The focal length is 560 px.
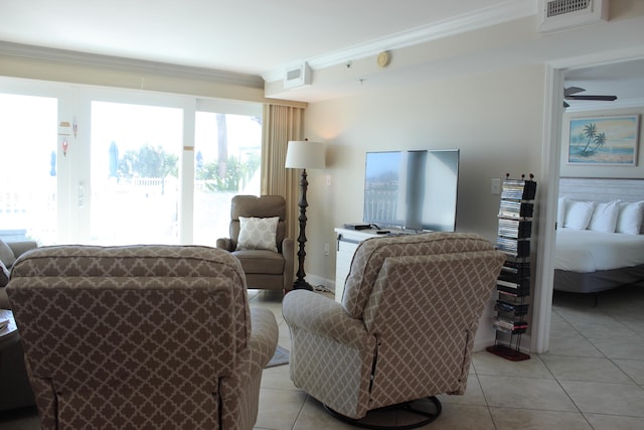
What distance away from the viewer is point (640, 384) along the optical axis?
11.6 feet

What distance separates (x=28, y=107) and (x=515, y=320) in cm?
467

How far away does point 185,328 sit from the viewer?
1880 millimetres

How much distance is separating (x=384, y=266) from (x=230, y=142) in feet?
14.3

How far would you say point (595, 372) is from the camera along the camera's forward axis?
373 cm

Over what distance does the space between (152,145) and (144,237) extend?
96 cm

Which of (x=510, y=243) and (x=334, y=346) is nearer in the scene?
(x=334, y=346)

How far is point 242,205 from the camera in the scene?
5.91m

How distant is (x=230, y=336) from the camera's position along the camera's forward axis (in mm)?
1924

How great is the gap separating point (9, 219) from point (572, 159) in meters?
6.70

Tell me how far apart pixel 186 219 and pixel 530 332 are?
369 centimetres

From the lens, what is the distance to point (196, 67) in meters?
5.80

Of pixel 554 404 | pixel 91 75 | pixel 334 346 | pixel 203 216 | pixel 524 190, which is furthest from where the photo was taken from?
pixel 203 216

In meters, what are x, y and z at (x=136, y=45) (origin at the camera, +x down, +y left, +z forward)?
(-1.47, 1.62, 4.91)

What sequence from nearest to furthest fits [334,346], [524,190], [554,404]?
[334,346]
[554,404]
[524,190]

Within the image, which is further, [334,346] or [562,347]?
[562,347]

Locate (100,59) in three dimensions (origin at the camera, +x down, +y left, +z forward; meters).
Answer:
(-1.47, 2.10, 5.34)

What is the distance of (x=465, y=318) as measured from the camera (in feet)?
9.01

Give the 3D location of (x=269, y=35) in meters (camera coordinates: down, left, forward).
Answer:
(-1.40, 0.41, 4.42)

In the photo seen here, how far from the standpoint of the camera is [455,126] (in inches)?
181

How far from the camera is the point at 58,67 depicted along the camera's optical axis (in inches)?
203

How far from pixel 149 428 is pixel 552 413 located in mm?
2137

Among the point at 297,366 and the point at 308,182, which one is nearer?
the point at 297,366
